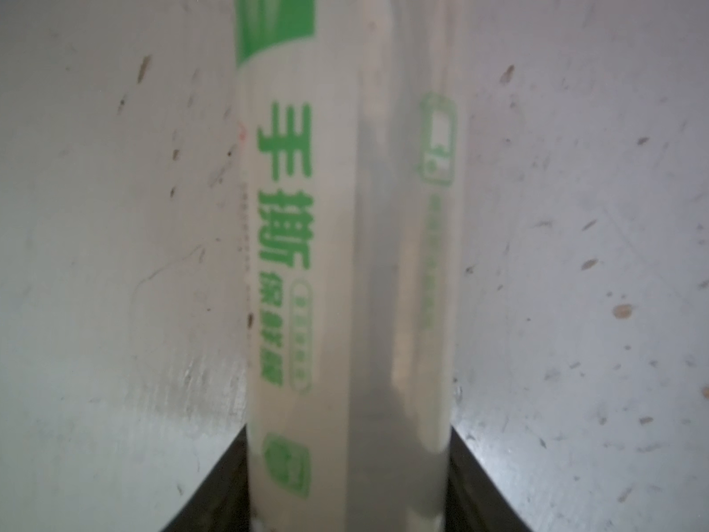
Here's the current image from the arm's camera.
<question>Guess how far point (2, 331) is from the lens. In mm, please. Roughly is fine. Answer in JSON.</question>
<answer>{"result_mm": 95}</answer>
<question>what is distance of point (637, 29) to the camera
In mm, please. Roughly is fine. Answer in JSON.</question>
<answer>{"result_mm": 90}</answer>
<question>Estimate, in the real 3D scene, the distance from point (468, 24) to point (618, 205). In mm, please. Roughly is fine. Answer in JSON.</question>
<answer>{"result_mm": 71}</answer>
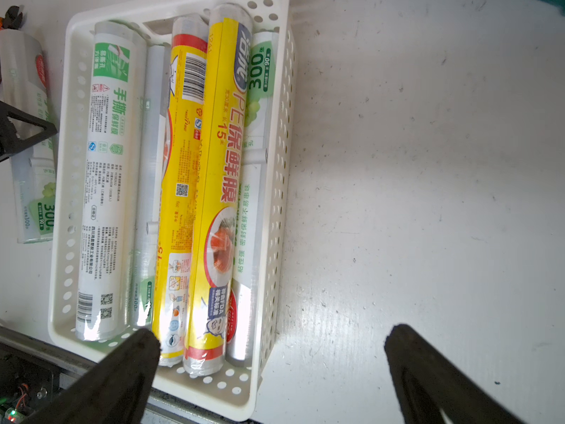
<question>Guess how far point (374, 347) is from the lens. In mm, please. Roughly is fine. Answer in JSON.</question>
<answer>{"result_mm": 248}</answer>
<question>what is distance of point (279, 272) to the camera
In mm, please. Roughly is fine. Answer in JSON.</question>
<answer>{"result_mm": 266}</answer>
<question>Estimate, in the real 3D scene, the distance from point (374, 347) to point (92, 22). In mm, please. Roughly is fine. Answer in JSON.</question>
<answer>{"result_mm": 436}</answer>
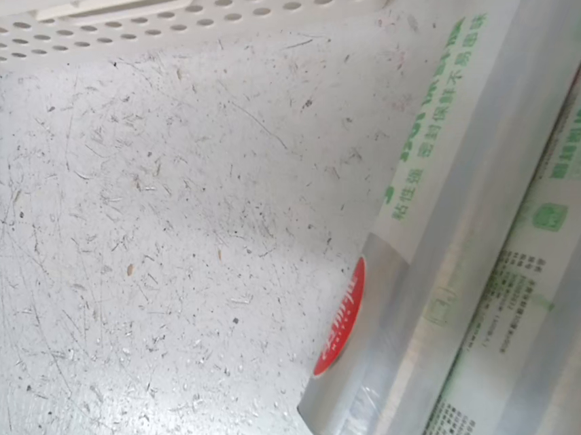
<question>Guess how far point (524, 135) is from the lens. In mm, please. Roughly is fine. Answer in JSON.</question>
<answer>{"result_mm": 194}</answer>
<question>what is distance of point (176, 196) to the camera
In mm, please. Roughly is fine. Answer in JSON.</question>
<answer>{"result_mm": 247}</answer>
<question>Estimate, in the real 3D scene, the distance from point (539, 1) to point (524, 135). In mm, please. Roughly is fine. Answer in JSON.</question>
<answer>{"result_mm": 47}</answer>
